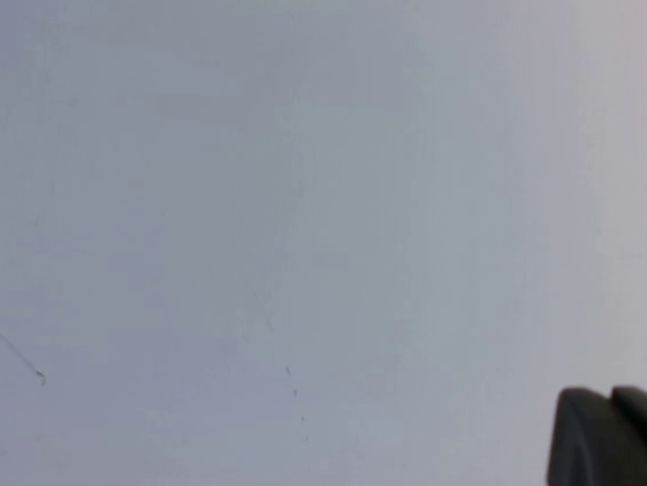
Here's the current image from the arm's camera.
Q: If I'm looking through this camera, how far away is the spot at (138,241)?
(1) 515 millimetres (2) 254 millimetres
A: (1) 515 millimetres
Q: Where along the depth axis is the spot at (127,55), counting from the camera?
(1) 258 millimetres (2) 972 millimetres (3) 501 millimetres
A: (3) 501 millimetres
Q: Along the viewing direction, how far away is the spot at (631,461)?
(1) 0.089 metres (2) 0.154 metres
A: (1) 0.089 metres
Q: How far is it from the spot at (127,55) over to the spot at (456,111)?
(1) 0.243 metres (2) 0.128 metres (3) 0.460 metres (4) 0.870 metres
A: (1) 0.243 metres
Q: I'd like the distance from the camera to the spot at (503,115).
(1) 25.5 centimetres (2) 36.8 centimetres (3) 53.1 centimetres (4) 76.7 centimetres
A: (3) 53.1 centimetres
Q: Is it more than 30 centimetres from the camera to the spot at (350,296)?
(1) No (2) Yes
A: (2) Yes
